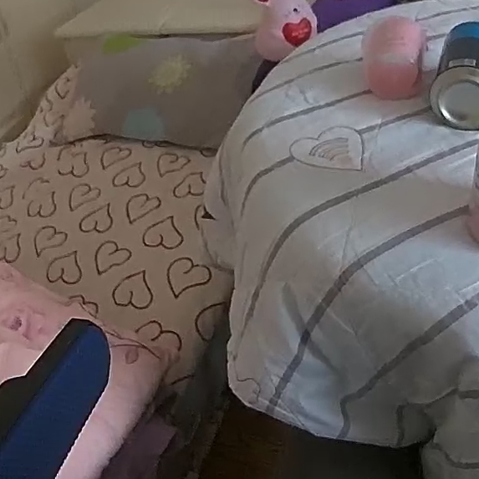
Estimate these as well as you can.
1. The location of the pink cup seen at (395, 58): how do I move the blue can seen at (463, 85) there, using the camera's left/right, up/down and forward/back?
Left: 2.0 inches, up: 1.3 inches, forward: 1.9 inches.
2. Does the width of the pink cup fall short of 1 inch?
No.
